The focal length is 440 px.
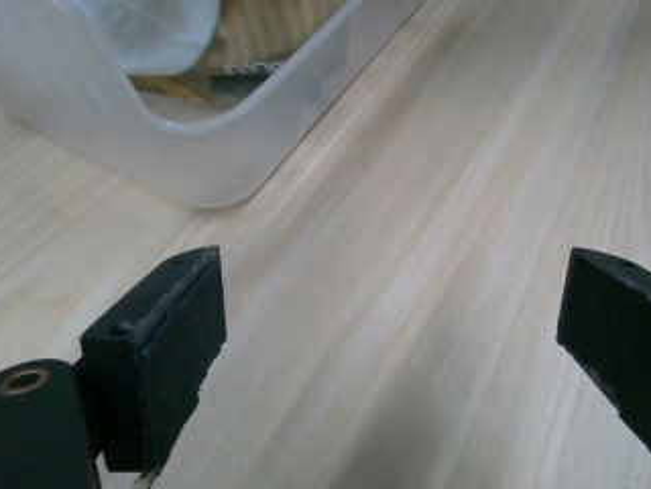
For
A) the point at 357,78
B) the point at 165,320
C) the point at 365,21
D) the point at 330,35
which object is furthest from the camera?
the point at 357,78

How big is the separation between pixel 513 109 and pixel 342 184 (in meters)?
0.095

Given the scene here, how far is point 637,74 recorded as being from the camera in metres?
0.220

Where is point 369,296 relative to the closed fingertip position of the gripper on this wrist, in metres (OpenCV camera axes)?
(-0.001, 0.011, 0.042)

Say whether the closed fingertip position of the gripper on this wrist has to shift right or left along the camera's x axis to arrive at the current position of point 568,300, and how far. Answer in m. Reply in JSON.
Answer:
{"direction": "right", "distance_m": 0.035}

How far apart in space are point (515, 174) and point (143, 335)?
0.165 m

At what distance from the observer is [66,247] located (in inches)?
6.55

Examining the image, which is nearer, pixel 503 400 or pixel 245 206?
pixel 503 400

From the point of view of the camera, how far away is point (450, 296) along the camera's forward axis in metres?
0.154

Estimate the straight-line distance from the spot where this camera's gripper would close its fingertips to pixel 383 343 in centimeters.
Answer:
4.2

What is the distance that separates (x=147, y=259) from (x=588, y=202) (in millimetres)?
175

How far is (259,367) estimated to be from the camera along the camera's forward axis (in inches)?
5.61

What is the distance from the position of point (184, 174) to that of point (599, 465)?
0.518 ft

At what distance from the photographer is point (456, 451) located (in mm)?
128

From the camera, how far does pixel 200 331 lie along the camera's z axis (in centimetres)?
8.3

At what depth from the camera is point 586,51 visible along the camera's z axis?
9.01 inches

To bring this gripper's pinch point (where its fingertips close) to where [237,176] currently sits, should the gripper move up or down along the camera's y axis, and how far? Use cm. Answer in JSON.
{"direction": "up", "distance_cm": 3.3}

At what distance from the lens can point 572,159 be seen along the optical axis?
188 mm

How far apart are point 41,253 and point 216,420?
0.091 m

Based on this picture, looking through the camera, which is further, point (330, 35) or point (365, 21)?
point (365, 21)

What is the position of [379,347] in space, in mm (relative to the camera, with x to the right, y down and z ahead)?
(18, 34, 146)

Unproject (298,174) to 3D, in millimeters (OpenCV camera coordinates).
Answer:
(-11, -29, 184)

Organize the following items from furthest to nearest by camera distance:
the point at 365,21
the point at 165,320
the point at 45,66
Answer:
the point at 365,21 > the point at 45,66 > the point at 165,320

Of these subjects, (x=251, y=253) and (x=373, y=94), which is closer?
(x=251, y=253)

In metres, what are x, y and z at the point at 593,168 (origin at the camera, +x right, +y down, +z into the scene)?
(0.117, -0.033, 0.185)

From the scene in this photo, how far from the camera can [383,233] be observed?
6.64 inches

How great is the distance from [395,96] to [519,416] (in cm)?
14.8
